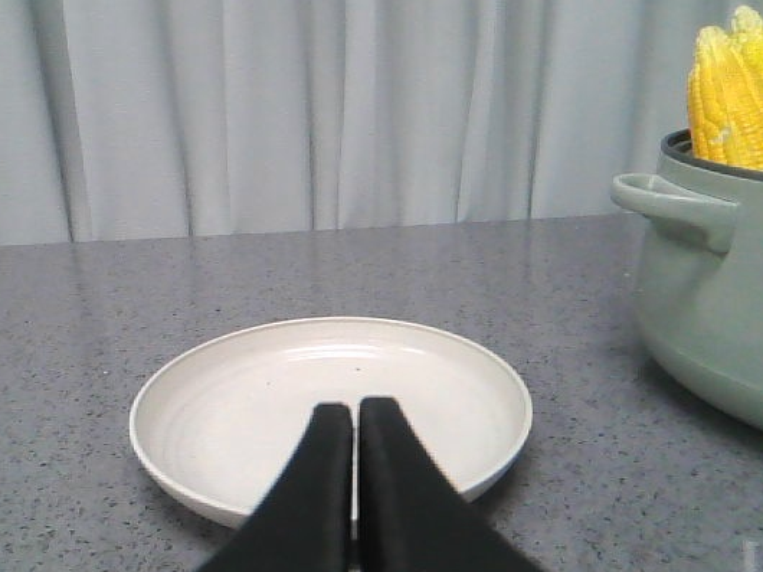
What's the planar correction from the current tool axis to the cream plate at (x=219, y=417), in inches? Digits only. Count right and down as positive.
[-2.7, 5.6]
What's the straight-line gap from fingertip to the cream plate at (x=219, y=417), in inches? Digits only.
10.9
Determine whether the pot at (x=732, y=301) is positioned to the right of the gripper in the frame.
yes
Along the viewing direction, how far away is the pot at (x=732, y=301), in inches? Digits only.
13.5
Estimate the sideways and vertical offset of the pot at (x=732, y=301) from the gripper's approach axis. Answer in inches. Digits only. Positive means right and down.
[7.2, 2.7]
